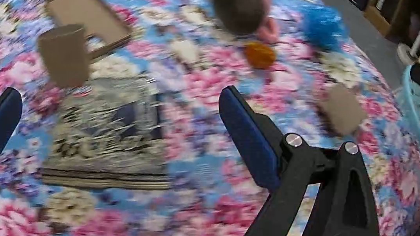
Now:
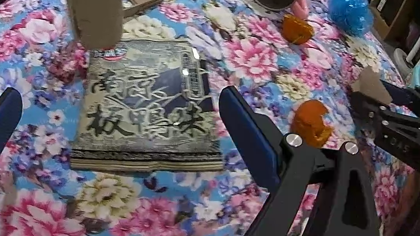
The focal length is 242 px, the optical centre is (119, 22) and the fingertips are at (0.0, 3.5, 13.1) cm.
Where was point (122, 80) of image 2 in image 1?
[86, 113]
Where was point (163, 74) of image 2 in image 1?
[121, 107]
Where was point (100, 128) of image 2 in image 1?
[65, 152]
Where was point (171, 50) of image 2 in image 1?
[130, 86]
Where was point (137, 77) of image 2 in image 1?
[99, 111]
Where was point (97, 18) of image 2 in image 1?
[63, 63]
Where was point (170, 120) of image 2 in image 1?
[123, 146]
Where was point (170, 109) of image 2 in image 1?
[124, 137]
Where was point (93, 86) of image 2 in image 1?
[62, 119]
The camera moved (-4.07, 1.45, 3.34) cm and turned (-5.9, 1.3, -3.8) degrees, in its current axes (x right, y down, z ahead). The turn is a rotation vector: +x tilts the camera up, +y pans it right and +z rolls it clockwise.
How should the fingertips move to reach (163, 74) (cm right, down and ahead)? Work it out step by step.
Same point in image 1: (121, 107)
Lens distortion: small
With the camera's turn undone = (121, 107) rotated by (5.9, -1.3, 3.8) degrees = (111, 80)
Parallax in x = 111 - 163 = -52 px
Pixels from centre = 111 - 119 = -8 px
Depth = (focal length * move right - pixels from centre * move ahead) / parallax = (242 * (-4.07) - (-8) * 3.34) / (-52) = (-984.94 - (-26.72)) / (-52) = -958.22 / (-52) = 18.4 cm
Right of the camera ≈ 3.5 cm
Down from the camera ≈ 4.0 cm
From the fingertips = (right, down, depth) - fingertips = (3.5, 4.0, 18.4) - (0.0, 3.5, 13.1) = (3.5, 0.5, 5.3) cm
If I closed now, would that point be between the fingertips? no
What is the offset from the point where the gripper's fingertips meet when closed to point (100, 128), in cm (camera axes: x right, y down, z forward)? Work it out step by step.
Same point in image 1: (65, 152)
Lens distortion: too large to triangulate
Depth ≈ 14.3 cm
Right of the camera ≈ -1.2 cm
Down from the camera ≈ 6.8 cm
From the fingertips = (right, down, depth) - fingertips = (-1.2, 6.8, 14.3) - (0.0, 3.5, 13.1) = (-1.2, 3.3, 1.2) cm
If I closed now, would that point be between the fingertips? no
